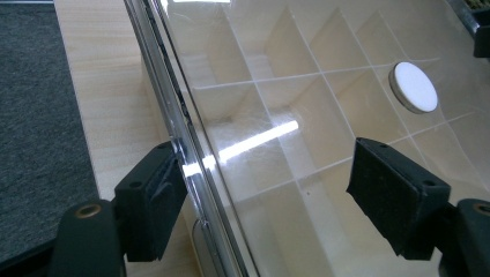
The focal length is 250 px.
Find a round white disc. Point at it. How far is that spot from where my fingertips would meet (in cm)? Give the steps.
Where the fingertips would meet: pixel (268, 153), depth ≈ 11.2 cm
Round white disc: pixel (413, 87), depth ≈ 15.0 cm
Ahead = object depth - fingertip depth = 15.0 - 11.2 = 3.8 cm
Right of the fingertips ≈ 9.2 cm
Down from the fingertips ≈ -3.8 cm
Distance = √(ahead² + right² + down²) = √(3.8² + 9.2² + (-3.8)²) = 10.7 cm
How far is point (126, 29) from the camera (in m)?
0.19
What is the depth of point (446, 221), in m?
0.06
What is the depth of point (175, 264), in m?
0.14
